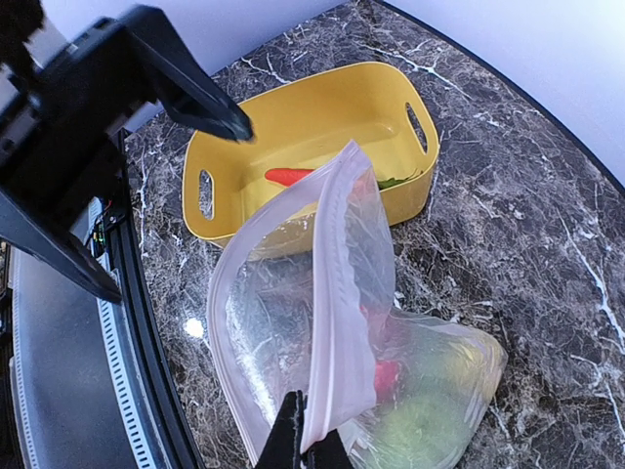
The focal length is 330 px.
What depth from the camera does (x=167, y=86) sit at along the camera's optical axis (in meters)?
0.146

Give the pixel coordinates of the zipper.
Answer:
(331,294)

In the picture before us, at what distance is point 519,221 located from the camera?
37.4cm

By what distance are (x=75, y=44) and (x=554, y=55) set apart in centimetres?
56.5

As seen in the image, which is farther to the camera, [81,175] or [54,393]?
[54,393]

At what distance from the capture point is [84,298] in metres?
0.556

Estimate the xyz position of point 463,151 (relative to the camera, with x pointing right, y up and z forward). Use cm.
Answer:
(23.2, 12.0, 43.8)

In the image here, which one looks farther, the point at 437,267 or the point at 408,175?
the point at 408,175

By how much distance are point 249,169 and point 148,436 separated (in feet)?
1.477

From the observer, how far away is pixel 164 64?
0.381 feet

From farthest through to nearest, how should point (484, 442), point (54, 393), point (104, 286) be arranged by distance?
1. point (54, 393)
2. point (484, 442)
3. point (104, 286)

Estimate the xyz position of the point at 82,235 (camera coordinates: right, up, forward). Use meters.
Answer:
(-0.490, -0.002, 0.634)

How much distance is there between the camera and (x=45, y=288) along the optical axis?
2.022 ft

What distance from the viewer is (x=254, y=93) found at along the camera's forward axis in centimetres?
63.1

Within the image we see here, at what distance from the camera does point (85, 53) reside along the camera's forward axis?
112 millimetres

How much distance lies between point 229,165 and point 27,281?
655mm

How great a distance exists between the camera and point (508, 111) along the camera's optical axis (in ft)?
1.438

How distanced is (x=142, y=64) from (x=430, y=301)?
0.370m
